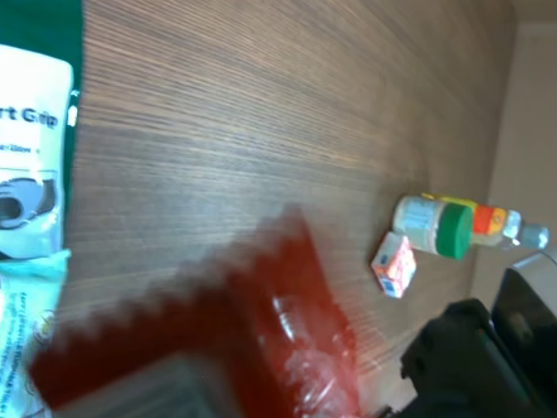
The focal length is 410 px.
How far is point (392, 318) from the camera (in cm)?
55.4
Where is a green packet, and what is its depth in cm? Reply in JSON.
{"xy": [6, 8], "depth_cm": 16.0}
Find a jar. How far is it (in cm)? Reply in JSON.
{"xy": [433, 222], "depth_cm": 47.6}
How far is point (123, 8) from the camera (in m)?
0.20
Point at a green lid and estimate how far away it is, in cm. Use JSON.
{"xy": [454, 236], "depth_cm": 46.7}
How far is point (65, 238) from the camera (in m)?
0.20
